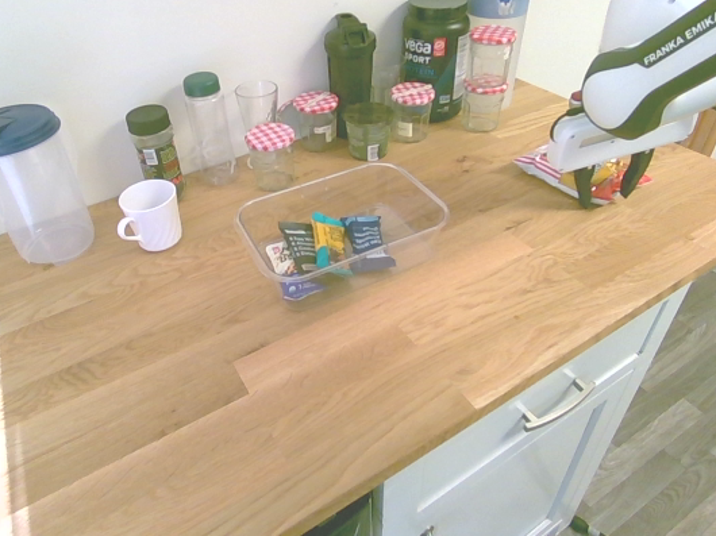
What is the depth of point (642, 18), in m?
0.597
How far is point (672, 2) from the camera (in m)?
0.572
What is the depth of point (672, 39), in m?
0.479
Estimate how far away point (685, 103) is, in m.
0.540
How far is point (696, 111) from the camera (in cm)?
55.7
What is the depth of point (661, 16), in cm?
58.6
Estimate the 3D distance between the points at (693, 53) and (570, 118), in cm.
24.5
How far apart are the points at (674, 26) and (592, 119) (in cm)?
13.1
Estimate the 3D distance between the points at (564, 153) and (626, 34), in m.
0.168
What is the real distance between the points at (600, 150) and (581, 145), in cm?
3.2
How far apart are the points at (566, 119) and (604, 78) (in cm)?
15.8
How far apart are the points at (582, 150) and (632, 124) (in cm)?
18.5
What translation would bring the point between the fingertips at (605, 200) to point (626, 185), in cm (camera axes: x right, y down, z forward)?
2.8, -2.3, -0.6
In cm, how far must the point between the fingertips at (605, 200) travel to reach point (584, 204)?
4.6
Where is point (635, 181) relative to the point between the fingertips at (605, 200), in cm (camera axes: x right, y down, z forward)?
2.6, -2.7, -3.3
